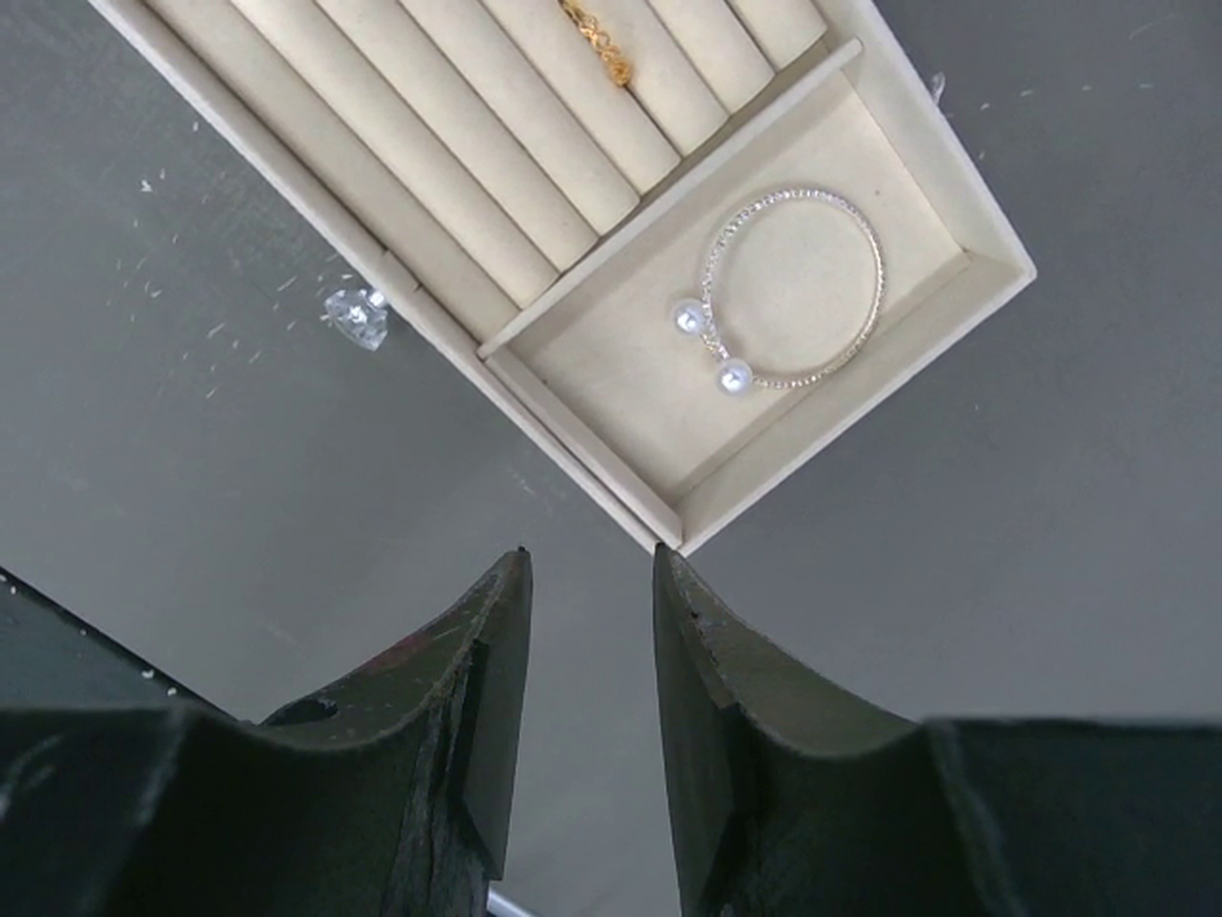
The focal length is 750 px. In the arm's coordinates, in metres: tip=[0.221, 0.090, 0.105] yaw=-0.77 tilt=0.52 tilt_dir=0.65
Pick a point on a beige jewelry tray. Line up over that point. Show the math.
Beige jewelry tray: pixel (592, 371)
Spot straight below the gripper: (574, 449)
Offset right in the image ≈ 0.007 m
Offset up in the image ≈ 0.018 m
Image right, in the arm's axes = (cos(yaw), sin(yaw)) = (cos(-0.77), sin(-0.77)) = (0.718, -0.696)
Image up, in the arm's axes = (-sin(yaw), cos(yaw)) = (0.696, 0.718)
Move = offset right · image right + offset up · image up = 0.007 · (0.718, -0.696) + 0.018 · (0.696, 0.718) = (0.018, 0.008) m
New position = tip + move = (0.221, 0.090) + (0.018, 0.008) = (0.239, 0.098) m
Distance to move = √(0.018² + 0.008²) = 0.01970 m
Already lined up (within 0.02 m)? 0.01970 < 0.02, so yes
